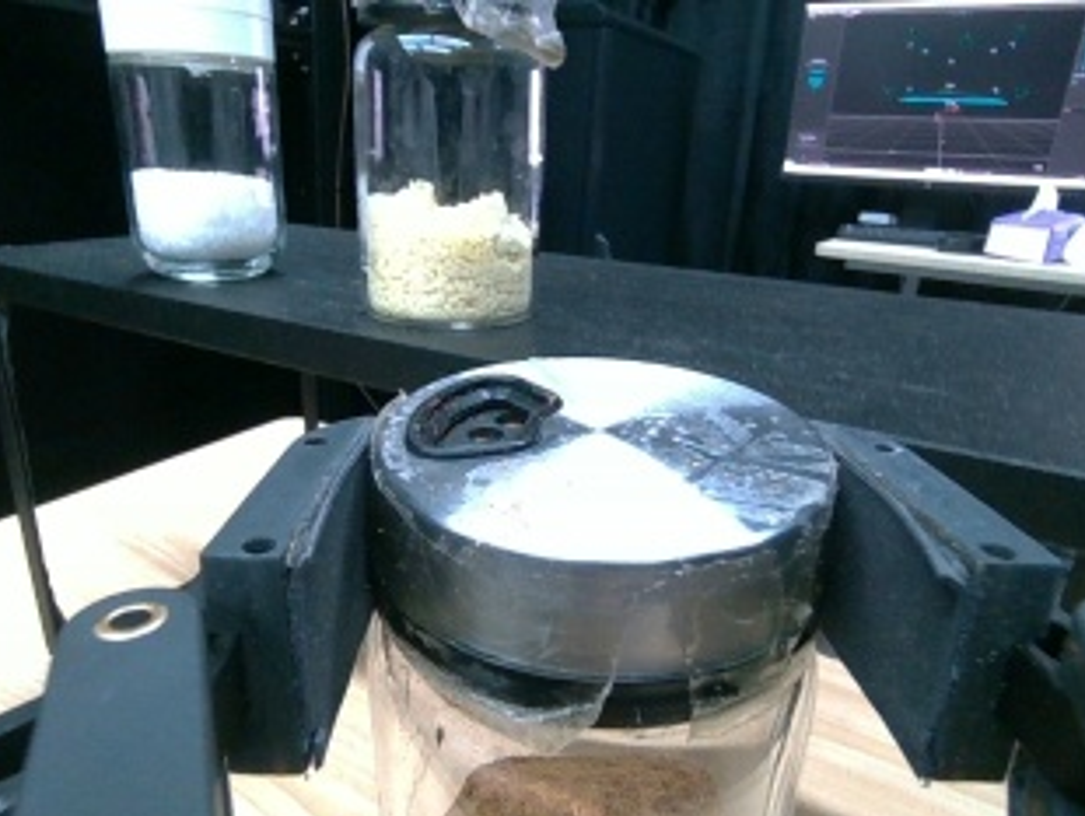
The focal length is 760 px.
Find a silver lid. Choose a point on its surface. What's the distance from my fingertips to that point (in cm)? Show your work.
Where the fingertips would meet: pixel (583, 464), depth ≈ 11.2 cm
Silver lid: pixel (600, 527), depth ≈ 7.1 cm
Forward = object depth − fingertip depth = 7.1 − 11.2 = -4.1 cm
Right of the fingertips ≈ -0.2 cm
Down from the fingertips ≈ 0.3 cm
Straight-line distance = √(forward² + right² + down²) = √((-4.1)² + (-0.2)² + 0.3²) = 4.1 cm
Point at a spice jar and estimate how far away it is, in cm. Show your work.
Position in the image: (194, 78)
Opposite edges: (119, 143), (279, 132)
Apparent size = √((279 − 119)² + (143 − 132)²) = 160 px
True size ≈ 5.8 cm
Depth = focal length × true size / apparent size = 760 × 5.8 / 160 = 27.6 cm
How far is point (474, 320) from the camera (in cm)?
23.5
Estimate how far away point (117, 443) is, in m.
1.318
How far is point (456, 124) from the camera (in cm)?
21.5
